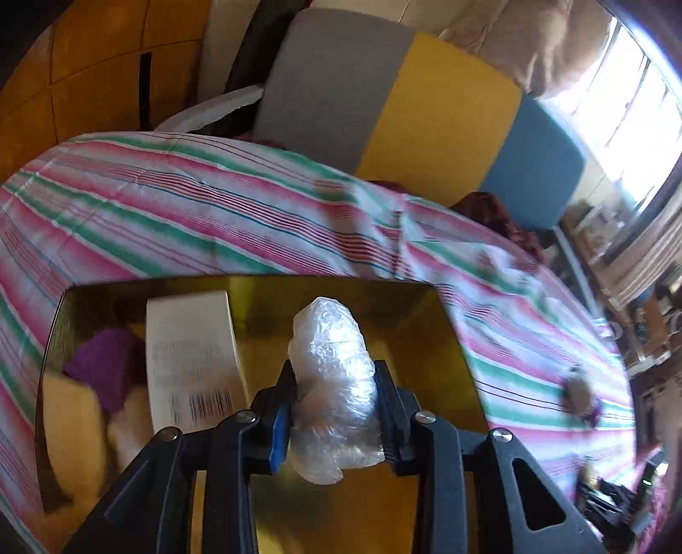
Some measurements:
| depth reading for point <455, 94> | 20.9 inches |
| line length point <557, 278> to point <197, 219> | 22.8 inches |
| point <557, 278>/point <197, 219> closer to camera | Point <197, 219> |
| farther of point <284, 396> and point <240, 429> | Point <284, 396> |
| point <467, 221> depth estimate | 15.5 inches |
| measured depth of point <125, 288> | 4.9 inches |
